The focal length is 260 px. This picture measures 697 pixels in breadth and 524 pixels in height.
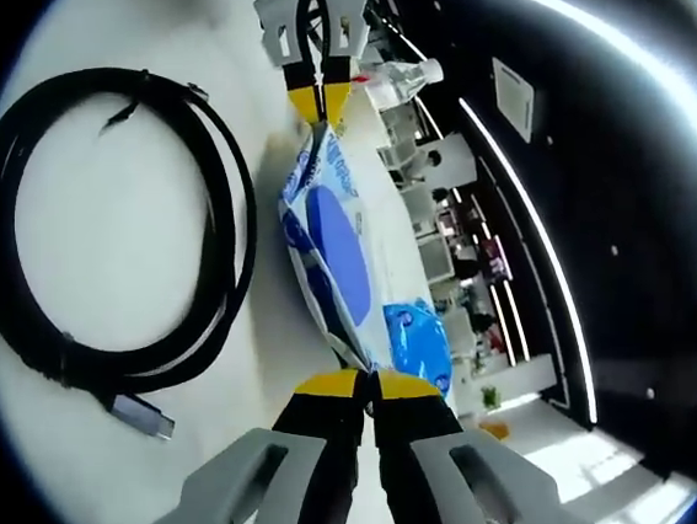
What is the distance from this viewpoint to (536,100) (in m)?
1.977

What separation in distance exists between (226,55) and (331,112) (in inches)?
4.53

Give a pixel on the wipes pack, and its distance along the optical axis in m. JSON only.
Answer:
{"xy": [333, 256], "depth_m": 0.169}

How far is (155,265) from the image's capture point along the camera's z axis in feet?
0.268

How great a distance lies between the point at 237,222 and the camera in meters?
0.138

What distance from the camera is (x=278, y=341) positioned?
13.9 centimetres

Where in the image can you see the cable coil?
(106, 225)

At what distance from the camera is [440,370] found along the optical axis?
0.848 feet

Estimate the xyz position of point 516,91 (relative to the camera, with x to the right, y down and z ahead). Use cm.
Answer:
(204.8, -209.1, 219.0)

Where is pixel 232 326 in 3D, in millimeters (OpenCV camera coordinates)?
(-55, 31, 113)

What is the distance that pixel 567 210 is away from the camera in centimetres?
242.1

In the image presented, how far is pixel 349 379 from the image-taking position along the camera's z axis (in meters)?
0.096

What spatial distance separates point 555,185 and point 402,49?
11.928 ft

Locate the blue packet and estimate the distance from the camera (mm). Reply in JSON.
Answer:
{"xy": [419, 342], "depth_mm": 260}

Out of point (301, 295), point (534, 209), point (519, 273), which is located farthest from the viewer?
point (519, 273)

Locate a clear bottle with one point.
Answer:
[401,74]

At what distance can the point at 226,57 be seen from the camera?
15.6cm

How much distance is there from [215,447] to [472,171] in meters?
4.877

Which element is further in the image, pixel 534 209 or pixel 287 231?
pixel 534 209

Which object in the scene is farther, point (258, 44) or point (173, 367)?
point (258, 44)
